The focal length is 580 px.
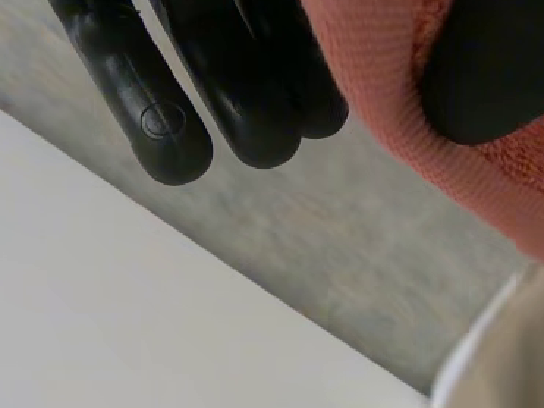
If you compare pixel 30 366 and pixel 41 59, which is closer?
pixel 30 366

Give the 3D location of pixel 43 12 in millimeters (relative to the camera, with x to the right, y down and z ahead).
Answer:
(-247, -208, 639)

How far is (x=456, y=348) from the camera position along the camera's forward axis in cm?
63.3

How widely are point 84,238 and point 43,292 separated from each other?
7.8 cm

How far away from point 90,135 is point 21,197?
10.5cm

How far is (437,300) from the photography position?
626mm

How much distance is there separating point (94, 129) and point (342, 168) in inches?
11.03

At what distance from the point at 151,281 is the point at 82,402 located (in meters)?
0.14

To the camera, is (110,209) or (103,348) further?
(110,209)

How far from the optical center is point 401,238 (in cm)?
61.8

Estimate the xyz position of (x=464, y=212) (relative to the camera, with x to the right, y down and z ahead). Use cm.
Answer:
(20.4, 0.9, 59.6)

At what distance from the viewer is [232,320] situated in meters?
0.61

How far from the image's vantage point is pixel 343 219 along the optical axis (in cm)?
62.5

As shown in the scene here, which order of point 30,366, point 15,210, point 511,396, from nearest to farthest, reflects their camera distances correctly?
point 511,396
point 30,366
point 15,210

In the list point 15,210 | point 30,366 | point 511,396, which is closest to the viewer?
point 511,396

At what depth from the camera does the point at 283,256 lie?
0.65 meters

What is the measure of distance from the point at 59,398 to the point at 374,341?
332mm

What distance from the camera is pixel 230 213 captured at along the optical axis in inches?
25.62

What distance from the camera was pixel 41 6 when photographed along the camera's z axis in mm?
637

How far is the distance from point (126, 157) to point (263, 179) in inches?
6.17

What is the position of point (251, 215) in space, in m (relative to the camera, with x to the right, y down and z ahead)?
(-0.021, 0.012, 0.646)

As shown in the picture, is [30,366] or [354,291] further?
[354,291]

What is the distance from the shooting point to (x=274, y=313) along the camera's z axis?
2.092 feet
